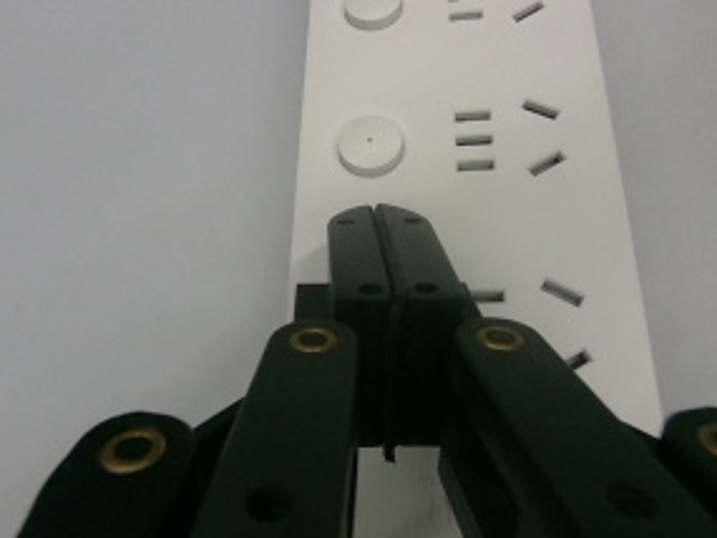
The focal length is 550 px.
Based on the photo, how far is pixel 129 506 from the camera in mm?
52

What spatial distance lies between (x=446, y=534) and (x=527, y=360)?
3.3 cm

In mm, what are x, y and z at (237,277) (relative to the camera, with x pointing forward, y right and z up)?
(152, -34, -2)

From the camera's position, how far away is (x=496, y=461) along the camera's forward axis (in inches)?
2.54

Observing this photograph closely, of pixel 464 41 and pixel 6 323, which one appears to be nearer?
pixel 464 41

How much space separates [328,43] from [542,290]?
0.274 feet

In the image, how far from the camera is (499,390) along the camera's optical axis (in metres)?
0.07

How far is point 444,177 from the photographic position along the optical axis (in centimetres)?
12.1

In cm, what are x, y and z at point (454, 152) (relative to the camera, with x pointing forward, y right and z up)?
(12.3, 2.1, 2.6)

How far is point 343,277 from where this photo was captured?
0.09 meters

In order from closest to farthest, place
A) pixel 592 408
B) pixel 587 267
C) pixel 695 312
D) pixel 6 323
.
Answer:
pixel 592 408 < pixel 587 267 < pixel 695 312 < pixel 6 323

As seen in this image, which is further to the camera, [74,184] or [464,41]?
[74,184]

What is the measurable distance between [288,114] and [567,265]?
0.335 feet

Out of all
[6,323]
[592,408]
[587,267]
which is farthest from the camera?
[6,323]

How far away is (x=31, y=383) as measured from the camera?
147mm

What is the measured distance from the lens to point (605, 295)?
105 mm

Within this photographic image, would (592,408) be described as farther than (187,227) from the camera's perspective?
No

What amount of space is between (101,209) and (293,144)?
6.3 cm

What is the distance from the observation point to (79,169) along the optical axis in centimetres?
17.7

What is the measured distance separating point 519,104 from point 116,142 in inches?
5.04

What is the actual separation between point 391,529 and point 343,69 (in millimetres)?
106

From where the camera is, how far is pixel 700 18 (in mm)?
164

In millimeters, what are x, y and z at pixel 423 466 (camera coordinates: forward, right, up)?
(88, 11, -32)
